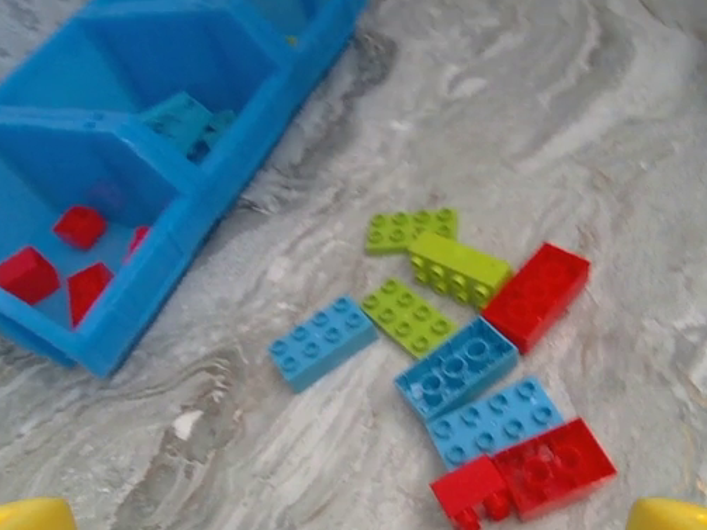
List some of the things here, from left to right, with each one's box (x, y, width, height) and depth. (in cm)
1. red toy brick: [53, 205, 54, 45]; 47.9 cm
2. red toy brick: [67, 263, 47, 65]; 42.7 cm
3. blue toy brick: [142, 91, 72, 64]; 51.4 cm
4. blue toy brick: [268, 297, 109, 95]; 34.6 cm
5. green toy brick: [361, 278, 96, 80]; 35.5 cm
6. green toy brick: [365, 208, 93, 48]; 39.4 cm
7. blue toy brick: [395, 318, 124, 104]; 30.7 cm
8. green toy brick: [408, 232, 105, 77]; 32.5 cm
9. blue toy brick: [427, 377, 137, 94]; 28.4 cm
10. red toy brick: [482, 243, 108, 111]; 31.6 cm
11. red toy brick: [493, 419, 123, 101]; 26.1 cm

